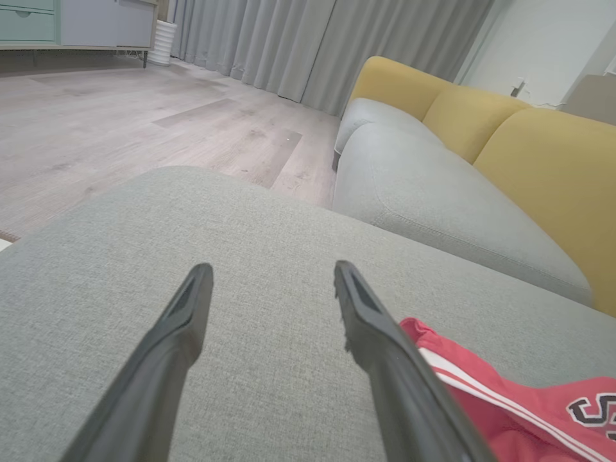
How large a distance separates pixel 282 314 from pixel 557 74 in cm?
229.4

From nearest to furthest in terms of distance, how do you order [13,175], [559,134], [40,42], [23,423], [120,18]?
[23,423], [13,175], [559,134], [40,42], [120,18]

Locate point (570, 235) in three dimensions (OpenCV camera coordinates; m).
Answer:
(0.740, 0.013, 0.947)

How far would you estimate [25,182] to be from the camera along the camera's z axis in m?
0.851

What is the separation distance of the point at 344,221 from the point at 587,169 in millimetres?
936

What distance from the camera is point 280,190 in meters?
1.462

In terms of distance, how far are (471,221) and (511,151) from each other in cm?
87.7

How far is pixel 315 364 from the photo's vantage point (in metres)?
0.234

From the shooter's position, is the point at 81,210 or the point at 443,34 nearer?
the point at 81,210

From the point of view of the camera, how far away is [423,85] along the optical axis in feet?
8.863

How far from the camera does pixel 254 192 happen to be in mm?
472

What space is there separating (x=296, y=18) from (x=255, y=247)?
3.796 metres

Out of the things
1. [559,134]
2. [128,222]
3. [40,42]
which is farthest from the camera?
[40,42]

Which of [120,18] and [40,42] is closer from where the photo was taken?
[40,42]

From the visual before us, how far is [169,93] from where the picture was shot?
2211 millimetres

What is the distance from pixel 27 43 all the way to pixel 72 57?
86.3 cm

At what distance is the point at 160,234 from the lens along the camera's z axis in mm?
303

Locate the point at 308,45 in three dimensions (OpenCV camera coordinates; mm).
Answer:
(4, -2028, 3486)

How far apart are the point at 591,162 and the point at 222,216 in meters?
1.138

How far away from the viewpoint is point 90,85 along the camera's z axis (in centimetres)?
181.0

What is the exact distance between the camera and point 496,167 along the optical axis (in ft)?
4.817

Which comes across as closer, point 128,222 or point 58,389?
point 58,389

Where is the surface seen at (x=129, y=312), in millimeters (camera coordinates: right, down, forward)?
(-132, 61, 216)
